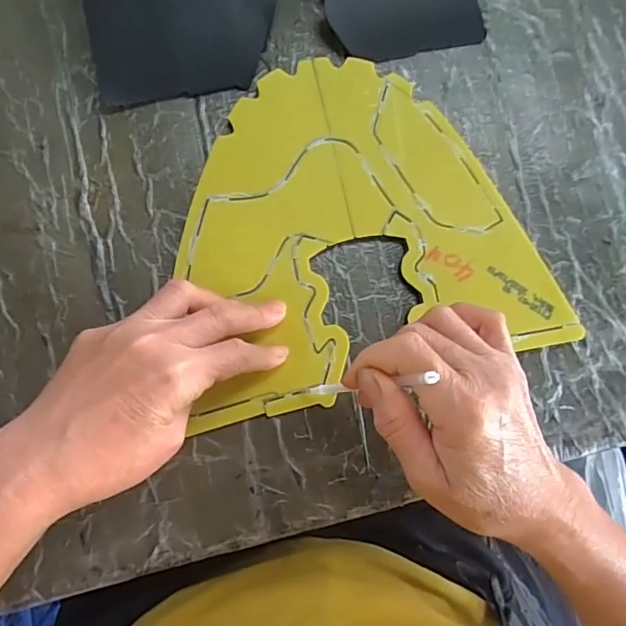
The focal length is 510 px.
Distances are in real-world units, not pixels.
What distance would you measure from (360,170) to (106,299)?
0.584 feet

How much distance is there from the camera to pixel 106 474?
0.744ft

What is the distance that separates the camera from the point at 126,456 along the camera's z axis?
23.0cm

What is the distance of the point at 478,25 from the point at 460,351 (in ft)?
0.818

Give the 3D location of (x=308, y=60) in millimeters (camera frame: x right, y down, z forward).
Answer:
(-3, -165, 331)

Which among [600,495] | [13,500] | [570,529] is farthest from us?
[600,495]

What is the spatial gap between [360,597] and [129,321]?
219 millimetres

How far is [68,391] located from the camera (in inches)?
9.19

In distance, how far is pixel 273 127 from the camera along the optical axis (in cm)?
32.4

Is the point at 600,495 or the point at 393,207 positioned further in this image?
the point at 600,495

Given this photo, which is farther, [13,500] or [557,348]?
[557,348]

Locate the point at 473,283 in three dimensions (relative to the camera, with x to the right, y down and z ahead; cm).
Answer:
(10.4, -1.9, 32.8)

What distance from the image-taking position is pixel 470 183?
0.336 meters

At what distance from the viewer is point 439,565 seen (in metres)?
0.369

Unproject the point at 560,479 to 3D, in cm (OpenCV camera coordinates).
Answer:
(12.0, 8.0, 24.6)

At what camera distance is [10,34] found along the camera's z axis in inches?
12.46

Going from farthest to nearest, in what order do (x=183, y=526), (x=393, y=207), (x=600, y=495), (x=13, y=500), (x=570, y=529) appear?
(x=600, y=495) > (x=393, y=207) > (x=183, y=526) > (x=570, y=529) > (x=13, y=500)

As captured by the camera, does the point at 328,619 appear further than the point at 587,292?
No

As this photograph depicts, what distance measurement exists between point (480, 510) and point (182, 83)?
301mm

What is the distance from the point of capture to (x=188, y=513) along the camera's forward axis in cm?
29.5

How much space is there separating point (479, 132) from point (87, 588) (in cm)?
37.4

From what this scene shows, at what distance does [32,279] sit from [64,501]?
0.473 ft

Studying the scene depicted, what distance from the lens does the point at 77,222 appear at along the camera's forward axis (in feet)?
1.018
